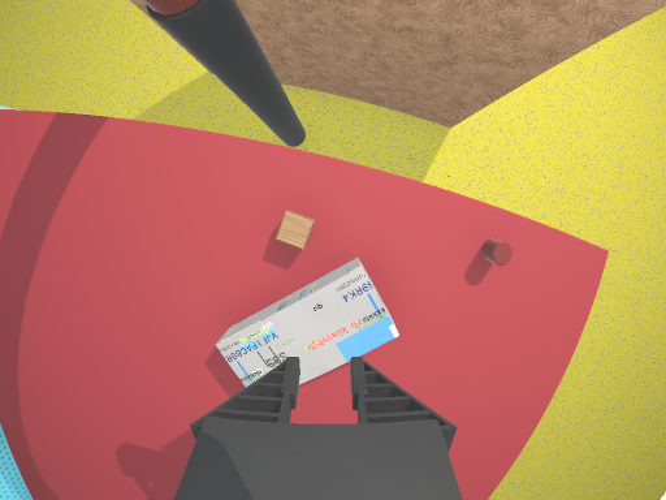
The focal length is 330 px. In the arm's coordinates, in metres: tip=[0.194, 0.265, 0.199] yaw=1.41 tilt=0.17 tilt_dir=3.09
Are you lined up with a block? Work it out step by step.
Block: pixel (295, 229)
Going straight down, the gripper lands at: (331, 299)
Offset right in the picture ~ -0.030 m
Offset up in the picture ~ 0.056 m
Picture right, in the arm's axes = (cos(yaw), sin(yaw)) = (cos(1.41), sin(1.41)) = (0.160, 0.987)
Picture up, in the arm's axes = (-sin(yaw), cos(yaw)) = (-0.987, 0.160)
Move = offset right * picture right + offset up * picture up = -0.030 * (0.160, 0.987) + 0.056 * (-0.987, 0.160) = (-0.060, -0.021) m
Goal = tip + move = (0.194, 0.265) + (-0.060, -0.021) = (0.134, 0.244) m
Length of the move = sqrt((-0.060)**2 + (-0.021)**2) = 0.064 m
Lined up (within 0.02 m)? 0.064 >= 0.02, so no
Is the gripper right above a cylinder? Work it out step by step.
Cylinder: pixel (497, 251)
Going straight down, the gripper lands at: (331, 299)
Offset right in the picture ~ 0.154 m
Offset up in the picture ~ 0.037 m
Picture right, in the arm's axes = (cos(yaw), sin(yaw)) = (cos(1.41), sin(1.41)) = (0.160, 0.987)
Picture up, in the arm's axes = (-sin(yaw), cos(yaw)) = (-0.987, 0.160)
Move = offset right * picture right + offset up * picture up = 0.154 * (0.160, 0.987) + 0.037 * (-0.987, 0.160) = (-0.012, 0.158) m
Goal = tip + move = (0.194, 0.265) + (-0.012, 0.158) = (0.182, 0.423) m
Length of the move = sqrt((-0.012)**2 + 0.158**2) = 0.158 m
Lined up (within 0.02 m)? 0.158 >= 0.02, so no
